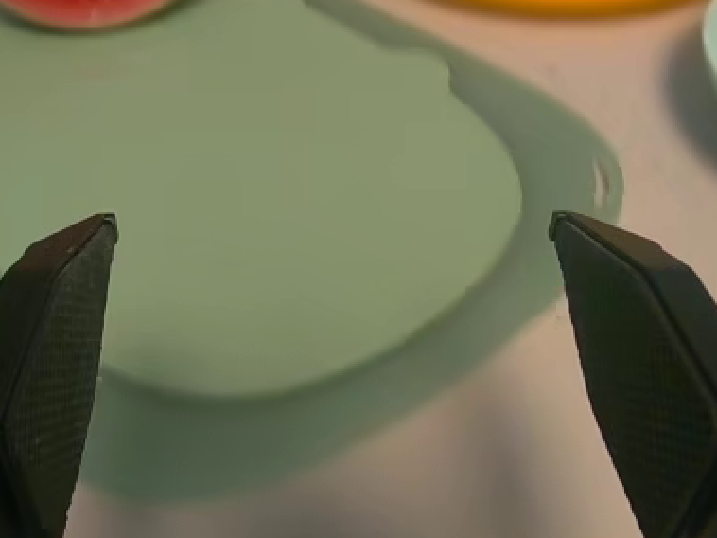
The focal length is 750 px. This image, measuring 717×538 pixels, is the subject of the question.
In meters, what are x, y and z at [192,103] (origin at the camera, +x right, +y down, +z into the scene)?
(-0.067, -0.067, 0.292)

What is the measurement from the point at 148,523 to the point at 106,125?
0.162 metres

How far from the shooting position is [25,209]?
25.3cm

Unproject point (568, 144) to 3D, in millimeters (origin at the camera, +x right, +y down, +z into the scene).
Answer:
(73, -44, 269)

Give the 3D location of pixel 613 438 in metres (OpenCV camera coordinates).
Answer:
(0.035, 0.023, 0.111)

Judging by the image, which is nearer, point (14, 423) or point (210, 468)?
point (14, 423)

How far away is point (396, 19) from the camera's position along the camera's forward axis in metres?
0.329

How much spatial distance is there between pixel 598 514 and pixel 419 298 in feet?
0.239

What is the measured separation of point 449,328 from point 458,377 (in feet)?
0.052

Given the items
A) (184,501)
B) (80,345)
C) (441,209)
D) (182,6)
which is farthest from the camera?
(182,6)

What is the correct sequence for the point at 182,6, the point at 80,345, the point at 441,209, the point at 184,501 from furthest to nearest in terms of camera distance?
the point at 182,6, the point at 441,209, the point at 184,501, the point at 80,345

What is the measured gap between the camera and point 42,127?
11.21 inches

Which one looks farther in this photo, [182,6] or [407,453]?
[182,6]

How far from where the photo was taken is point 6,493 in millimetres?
80

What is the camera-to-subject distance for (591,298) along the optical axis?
12.0 cm

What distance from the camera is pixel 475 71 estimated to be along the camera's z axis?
0.301 meters

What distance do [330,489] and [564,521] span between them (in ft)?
0.180

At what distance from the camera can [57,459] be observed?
93 mm

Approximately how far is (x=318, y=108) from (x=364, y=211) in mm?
60

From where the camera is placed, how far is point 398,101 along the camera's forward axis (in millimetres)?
288

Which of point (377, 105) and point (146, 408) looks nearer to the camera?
point (146, 408)

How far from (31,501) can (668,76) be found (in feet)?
0.921

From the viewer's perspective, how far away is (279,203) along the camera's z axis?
0.252 metres
